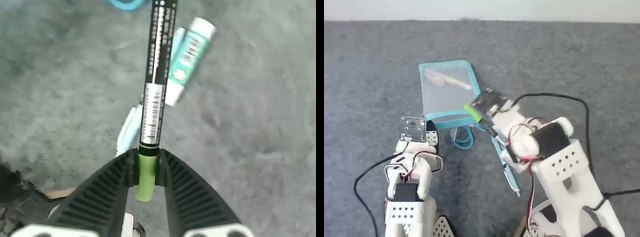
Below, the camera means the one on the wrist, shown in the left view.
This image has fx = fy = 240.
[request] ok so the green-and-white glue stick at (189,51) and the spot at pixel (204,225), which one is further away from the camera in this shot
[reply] The green-and-white glue stick at (189,51)
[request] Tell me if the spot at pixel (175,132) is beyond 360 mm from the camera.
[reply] Nope
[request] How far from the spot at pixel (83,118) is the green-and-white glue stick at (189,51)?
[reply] 122 mm
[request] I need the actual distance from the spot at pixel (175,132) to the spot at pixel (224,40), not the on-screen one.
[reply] 103 mm
